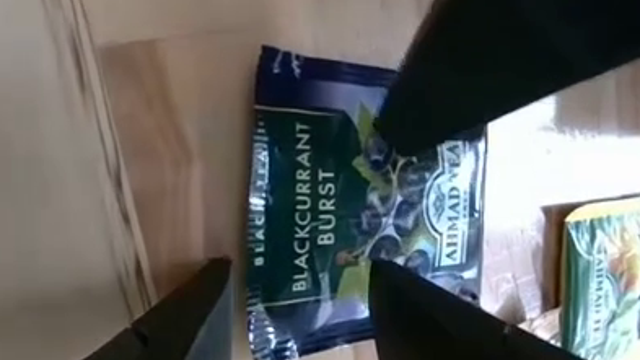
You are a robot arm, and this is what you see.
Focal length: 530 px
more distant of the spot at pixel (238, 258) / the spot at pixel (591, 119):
spot at pixel (591, 119)
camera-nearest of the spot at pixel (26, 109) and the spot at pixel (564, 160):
spot at pixel (26, 109)
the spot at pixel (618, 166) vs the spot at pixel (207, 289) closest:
spot at pixel (207, 289)
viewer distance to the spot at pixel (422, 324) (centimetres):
8.2
